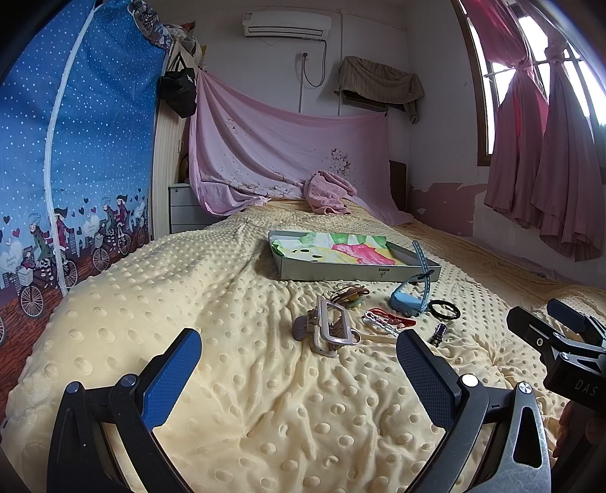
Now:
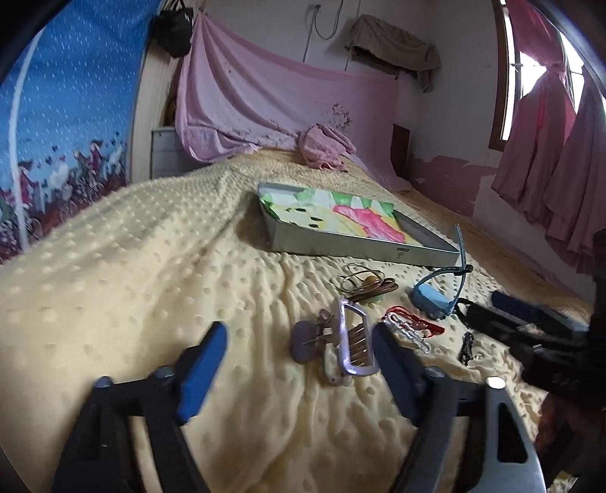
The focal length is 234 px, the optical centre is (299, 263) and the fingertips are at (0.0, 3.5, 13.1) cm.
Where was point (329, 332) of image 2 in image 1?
[315, 318]
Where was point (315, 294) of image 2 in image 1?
[310, 303]
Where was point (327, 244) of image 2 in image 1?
[322, 271]
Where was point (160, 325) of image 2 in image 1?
[207, 319]
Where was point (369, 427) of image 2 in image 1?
[346, 378]
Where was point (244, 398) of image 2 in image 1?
[262, 356]
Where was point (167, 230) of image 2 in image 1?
[204, 266]
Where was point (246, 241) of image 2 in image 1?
[261, 274]
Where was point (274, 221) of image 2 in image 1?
[281, 258]
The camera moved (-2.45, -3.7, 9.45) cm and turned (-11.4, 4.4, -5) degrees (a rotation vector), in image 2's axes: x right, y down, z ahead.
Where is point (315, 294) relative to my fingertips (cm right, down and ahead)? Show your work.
Same point in image 1: (310, 303)
Lens distortion: small
With the camera's turn undone = (310, 303) rotated by (11.4, -4.4, 5) degrees = (290, 256)
Shift in y = 256 - 294 = -38 px
Pixels from centre = 256 - 263 = -7 px
Depth = (focal length · move down - pixels from centre · move ahead) / shift = (234 · (-3.7) - (-7) · 9.45) / (-38) = (-865.8 - (-66.15)) / (-38) = -799.65 / (-38) = 21.0 cm
Right of the camera = (x - centre x) · depth / focal length = (315 - 299) · 21.0 / 234 = 1.4 cm
Down from the camera = (y - centre y) · depth / focal length = (294 - 263) · 21.0 / 234 = 2.8 cm
Offset = (right, down, depth) - fingertips = (1.4, 2.8, 21.0) - (0.0, 3.5, 13.1) = (1.4, -0.7, 7.9) cm
Between the fingers? no
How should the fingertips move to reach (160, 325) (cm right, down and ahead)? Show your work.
Same point in image 1: (207, 319)
Lens distortion: too large to triangulate
Estimated depth ≈ 12.9 cm
Right of the camera ≈ -9.1 cm
Down from the camera ≈ 4.0 cm
Offset = (right, down, depth) - fingertips = (-9.1, 4.0, 12.9) - (0.0, 3.5, 13.1) = (-9.1, 0.5, -0.2) cm
Between the fingers? no
